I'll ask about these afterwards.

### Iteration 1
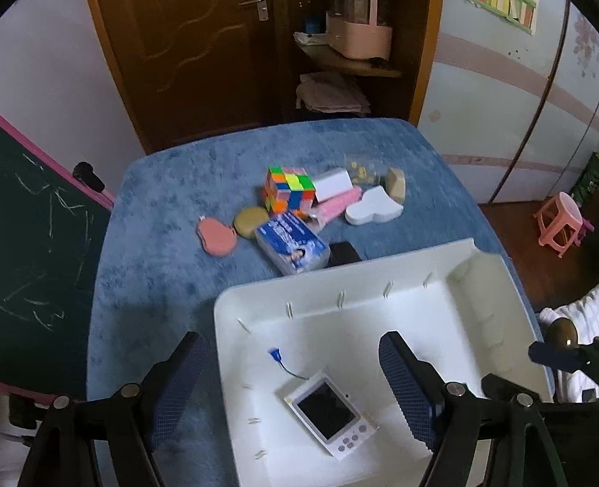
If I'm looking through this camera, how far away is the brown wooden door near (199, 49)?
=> Roughly 36.5 inches from the viewpoint.
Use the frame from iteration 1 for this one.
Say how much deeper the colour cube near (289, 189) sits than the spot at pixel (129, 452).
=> Approximately 11.1 inches.

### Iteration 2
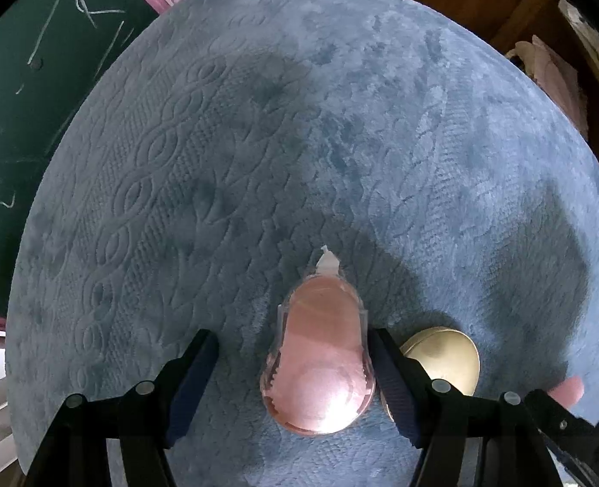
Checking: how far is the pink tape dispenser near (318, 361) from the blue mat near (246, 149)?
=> Close to 3.7 inches.
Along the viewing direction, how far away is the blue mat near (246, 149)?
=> The depth is 4.5 inches.

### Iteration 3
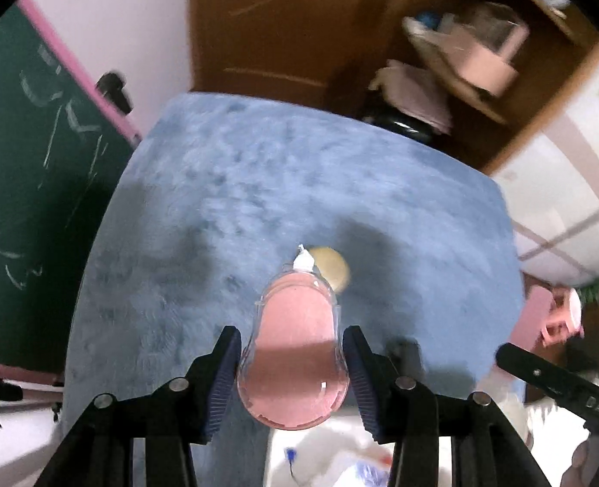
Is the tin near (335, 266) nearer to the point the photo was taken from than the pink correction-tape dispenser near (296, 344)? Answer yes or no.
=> no
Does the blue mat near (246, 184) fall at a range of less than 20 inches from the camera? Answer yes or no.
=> yes
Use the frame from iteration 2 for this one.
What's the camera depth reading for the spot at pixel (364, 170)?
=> Maybe 4.5 inches.
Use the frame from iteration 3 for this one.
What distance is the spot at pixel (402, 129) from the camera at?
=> Depth: 34.0 inches.
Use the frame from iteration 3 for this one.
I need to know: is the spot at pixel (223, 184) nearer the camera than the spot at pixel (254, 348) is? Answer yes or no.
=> no
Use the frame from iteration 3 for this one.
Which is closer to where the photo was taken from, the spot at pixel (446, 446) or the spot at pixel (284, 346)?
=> The spot at pixel (284, 346), it seems.
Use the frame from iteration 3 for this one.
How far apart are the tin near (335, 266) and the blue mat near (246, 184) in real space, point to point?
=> Close to 5.6 inches.
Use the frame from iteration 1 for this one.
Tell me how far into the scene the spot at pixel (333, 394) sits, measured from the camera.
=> Approximately 8.6 inches.
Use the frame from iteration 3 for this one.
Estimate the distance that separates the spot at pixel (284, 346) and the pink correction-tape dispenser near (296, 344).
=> About 0.2 inches apart.
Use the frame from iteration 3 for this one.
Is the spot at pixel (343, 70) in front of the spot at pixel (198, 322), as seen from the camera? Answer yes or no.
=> no
